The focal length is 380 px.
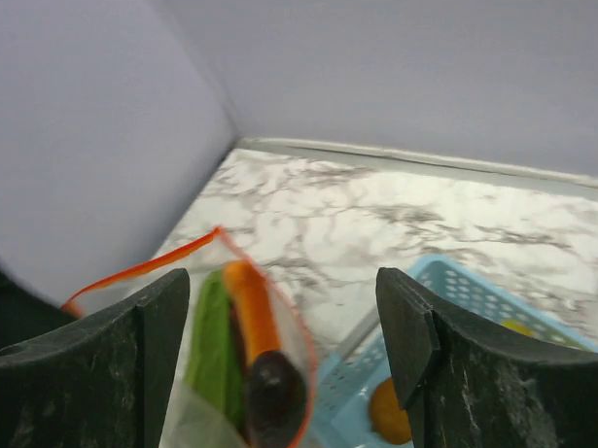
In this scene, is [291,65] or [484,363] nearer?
[484,363]

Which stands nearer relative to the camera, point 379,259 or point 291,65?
point 379,259

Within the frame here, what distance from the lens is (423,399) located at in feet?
0.321

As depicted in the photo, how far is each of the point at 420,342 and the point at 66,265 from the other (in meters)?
0.622

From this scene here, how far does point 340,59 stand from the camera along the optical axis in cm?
53.0

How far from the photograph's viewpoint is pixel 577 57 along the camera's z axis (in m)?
0.382

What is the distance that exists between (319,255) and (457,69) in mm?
294

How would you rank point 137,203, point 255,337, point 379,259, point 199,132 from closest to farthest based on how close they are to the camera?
point 255,337, point 379,259, point 137,203, point 199,132

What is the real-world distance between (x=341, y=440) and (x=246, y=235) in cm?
33.8

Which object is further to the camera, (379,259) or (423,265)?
(379,259)

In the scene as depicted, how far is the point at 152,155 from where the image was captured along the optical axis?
66.1 cm

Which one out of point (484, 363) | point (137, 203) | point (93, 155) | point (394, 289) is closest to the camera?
point (484, 363)

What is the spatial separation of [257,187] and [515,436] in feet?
2.086

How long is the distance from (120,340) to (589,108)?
50.9 centimetres

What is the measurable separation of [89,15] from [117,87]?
0.100 meters

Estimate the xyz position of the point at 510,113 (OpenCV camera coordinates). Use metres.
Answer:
(0.259, -0.136, 0.466)

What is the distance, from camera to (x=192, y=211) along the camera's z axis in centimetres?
70.1

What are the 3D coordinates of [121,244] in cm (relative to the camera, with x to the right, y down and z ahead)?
(-30.3, 3.5, 65.0)

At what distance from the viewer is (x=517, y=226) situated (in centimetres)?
46.6

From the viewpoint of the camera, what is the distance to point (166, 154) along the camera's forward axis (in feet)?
2.245

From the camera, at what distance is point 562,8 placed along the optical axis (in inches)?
13.97

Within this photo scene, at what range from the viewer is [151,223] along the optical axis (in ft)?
2.260

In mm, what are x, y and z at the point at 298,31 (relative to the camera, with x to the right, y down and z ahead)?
(-1, -264, 526)
